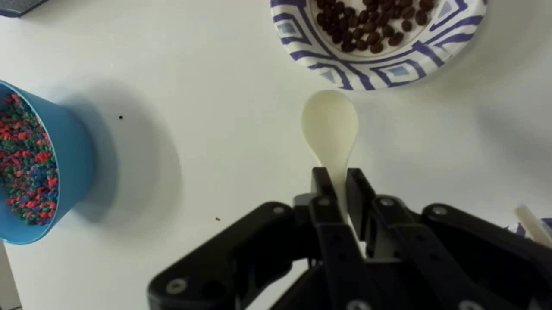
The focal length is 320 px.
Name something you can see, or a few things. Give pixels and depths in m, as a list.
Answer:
- cream plastic spoon (329, 120): 0.197 m
- patterned paper bowl (399, 70): 0.223 m

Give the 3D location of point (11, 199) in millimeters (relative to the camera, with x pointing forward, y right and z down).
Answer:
(370, -311, 51)

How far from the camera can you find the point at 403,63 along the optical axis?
0.750ft

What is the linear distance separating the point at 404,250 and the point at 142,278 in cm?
36.9

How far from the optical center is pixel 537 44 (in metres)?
0.216

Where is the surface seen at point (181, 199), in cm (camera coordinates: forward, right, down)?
(33.9, -10.4, 4.6)

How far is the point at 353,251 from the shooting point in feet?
0.298

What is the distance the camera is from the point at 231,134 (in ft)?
1.003

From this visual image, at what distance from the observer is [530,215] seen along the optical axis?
20.3 centimetres

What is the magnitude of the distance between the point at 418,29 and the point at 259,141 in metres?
0.158

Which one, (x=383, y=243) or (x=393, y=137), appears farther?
(x=393, y=137)

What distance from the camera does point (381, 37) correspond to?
9.68 inches

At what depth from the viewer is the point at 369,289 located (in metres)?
0.074

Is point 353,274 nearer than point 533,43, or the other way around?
point 353,274

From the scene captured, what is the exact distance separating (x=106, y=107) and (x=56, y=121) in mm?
50

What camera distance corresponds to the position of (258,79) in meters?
0.286

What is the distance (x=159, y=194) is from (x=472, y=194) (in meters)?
0.299

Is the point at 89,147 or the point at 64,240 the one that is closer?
the point at 89,147
